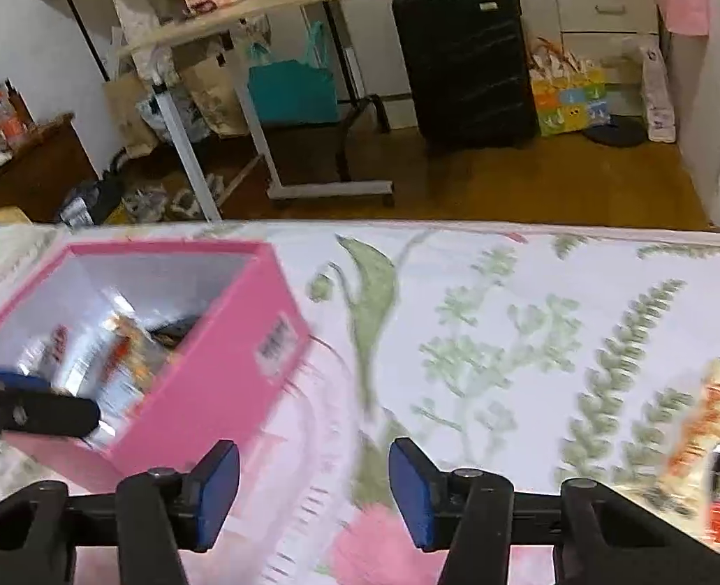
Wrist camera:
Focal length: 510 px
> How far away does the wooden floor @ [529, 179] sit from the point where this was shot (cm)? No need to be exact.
137 centimetres
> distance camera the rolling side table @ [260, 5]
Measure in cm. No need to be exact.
86 centimetres
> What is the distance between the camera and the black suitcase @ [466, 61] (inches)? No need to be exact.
54 inches
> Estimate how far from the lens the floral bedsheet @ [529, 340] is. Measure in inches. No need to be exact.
15 inches
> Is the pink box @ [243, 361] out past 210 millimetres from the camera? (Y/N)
Y
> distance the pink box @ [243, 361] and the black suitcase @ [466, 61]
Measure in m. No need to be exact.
1.29 metres
